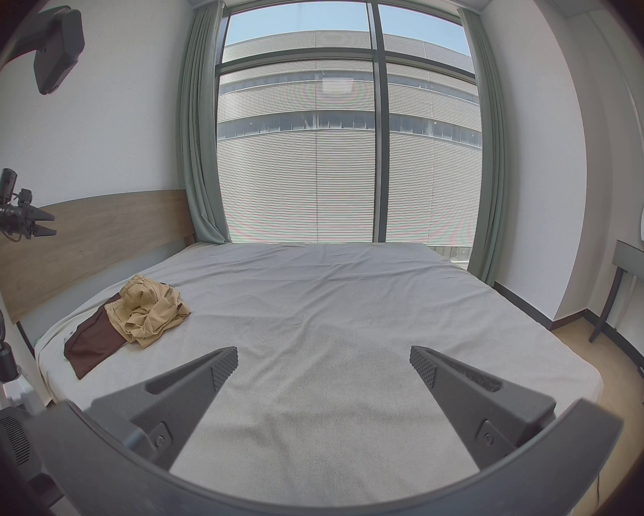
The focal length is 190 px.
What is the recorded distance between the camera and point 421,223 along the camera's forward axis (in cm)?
142.7

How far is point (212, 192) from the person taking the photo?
132.7cm

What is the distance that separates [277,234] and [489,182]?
6.064ft

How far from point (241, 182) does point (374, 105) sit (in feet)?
4.240

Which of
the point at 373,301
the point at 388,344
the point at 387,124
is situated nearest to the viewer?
the point at 388,344

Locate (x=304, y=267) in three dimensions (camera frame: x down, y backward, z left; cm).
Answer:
(5.0, -95.9, 8.8)

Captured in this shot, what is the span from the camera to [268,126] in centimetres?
129.8

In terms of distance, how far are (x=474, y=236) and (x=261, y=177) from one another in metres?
1.957

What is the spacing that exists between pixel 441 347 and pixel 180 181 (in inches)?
76.31

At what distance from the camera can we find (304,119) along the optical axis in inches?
50.83

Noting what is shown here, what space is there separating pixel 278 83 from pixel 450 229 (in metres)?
1.929

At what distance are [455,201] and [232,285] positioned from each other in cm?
173.6

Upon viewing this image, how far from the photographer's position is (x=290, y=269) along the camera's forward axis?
941mm

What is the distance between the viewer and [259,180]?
56.13 inches

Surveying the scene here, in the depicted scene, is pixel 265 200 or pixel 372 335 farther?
pixel 265 200

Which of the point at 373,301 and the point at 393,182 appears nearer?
the point at 373,301

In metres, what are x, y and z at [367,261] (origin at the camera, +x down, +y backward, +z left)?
(0.020, -1.034, -0.256)

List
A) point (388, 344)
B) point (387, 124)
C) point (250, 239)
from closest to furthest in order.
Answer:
1. point (388, 344)
2. point (387, 124)
3. point (250, 239)

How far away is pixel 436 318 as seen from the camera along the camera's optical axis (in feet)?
1.716

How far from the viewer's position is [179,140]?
116.9 cm

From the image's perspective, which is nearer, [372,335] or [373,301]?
[372,335]

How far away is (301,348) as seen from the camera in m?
0.443

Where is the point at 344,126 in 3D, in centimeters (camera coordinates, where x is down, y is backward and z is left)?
(-106.4, -131.5, -18.5)
